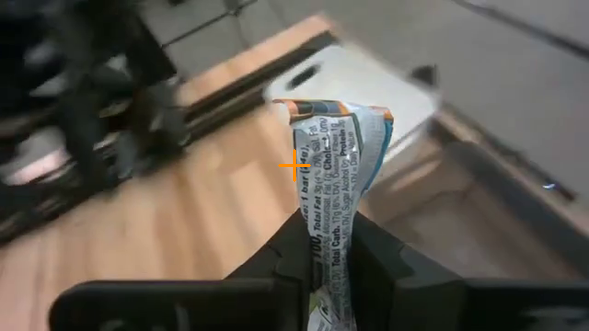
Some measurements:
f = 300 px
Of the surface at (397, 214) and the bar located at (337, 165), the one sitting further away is the surface at (397, 214).
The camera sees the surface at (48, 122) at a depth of 211 mm.
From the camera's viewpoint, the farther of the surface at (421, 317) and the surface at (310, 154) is the surface at (310, 154).
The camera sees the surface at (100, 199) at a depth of 496 mm.
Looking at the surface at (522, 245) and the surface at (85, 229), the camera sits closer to the surface at (522, 245).
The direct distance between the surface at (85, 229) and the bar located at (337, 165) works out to 526 mm.
